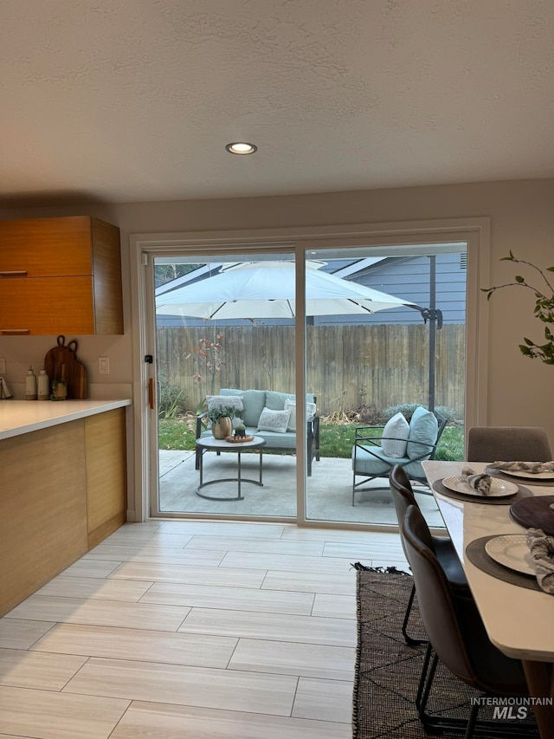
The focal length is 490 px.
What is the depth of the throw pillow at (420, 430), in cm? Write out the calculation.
Edge pixels: (420, 406), (415, 460)
Real size ~ 37.5 cm
Size in the image = sqrt((420 - 415)**2 + (460 - 406)**2) = 54 px
Distance = focal length * real size / size in the image = 490 * 37.5 / 54 = 340.3 cm
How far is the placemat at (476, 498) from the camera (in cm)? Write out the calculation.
Edge pixels: (432, 487), (531, 495)
Real size ~ 38.1 cm
Size in the image = sqrt((531 - 432)**2 + (495 - 487)**2) = 99 px
Distance = focal length * real size / size in the image = 490 * 38.1 / 99 = 188.6 cm
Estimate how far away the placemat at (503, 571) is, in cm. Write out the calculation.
Edge pixels: (480, 537), (535, 591)
Real size ~ 20.4 cm
Size in the image = sqrt((535 - 480)**2 + (591 - 537)**2) = 77 px
Distance = focal length * real size / size in the image = 490 * 20.4 / 77 = 129.8 cm
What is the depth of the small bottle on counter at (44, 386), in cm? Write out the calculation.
Edge pixels: (43, 369), (43, 400)
Real size ~ 22.7 cm
Size in the image = 400 - 369 = 31 px
Distance = focal length * real size / size in the image = 490 * 22.7 / 31 = 358.8 cm
